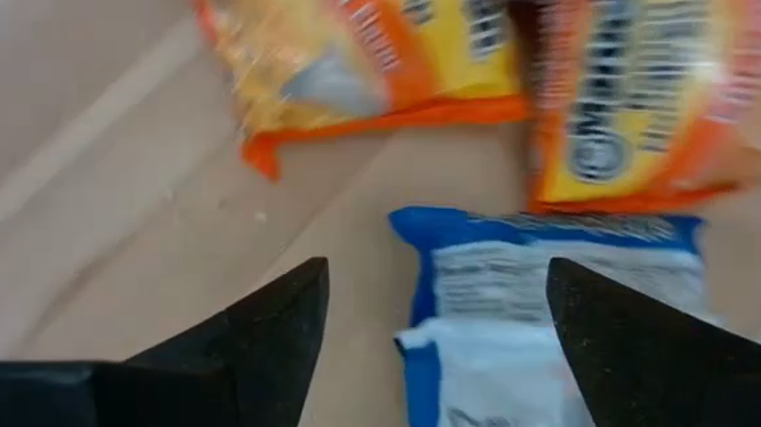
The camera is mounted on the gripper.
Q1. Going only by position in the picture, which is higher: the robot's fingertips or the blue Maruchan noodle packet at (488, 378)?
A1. the robot's fingertips

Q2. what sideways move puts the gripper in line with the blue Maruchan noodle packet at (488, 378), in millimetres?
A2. right: 28

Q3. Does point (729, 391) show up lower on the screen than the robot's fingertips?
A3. yes

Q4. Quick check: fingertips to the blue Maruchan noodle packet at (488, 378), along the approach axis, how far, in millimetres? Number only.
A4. 43

